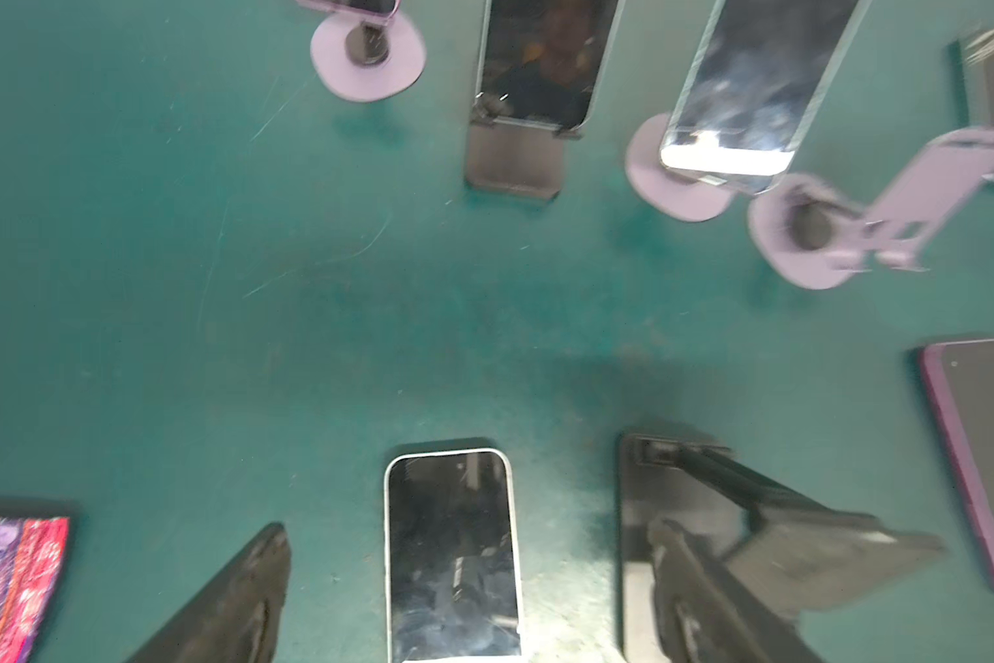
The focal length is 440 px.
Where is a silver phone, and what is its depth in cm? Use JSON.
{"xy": [452, 565], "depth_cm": 24.4}
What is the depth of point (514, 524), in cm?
25.3
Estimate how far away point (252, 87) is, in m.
0.324
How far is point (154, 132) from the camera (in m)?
0.308
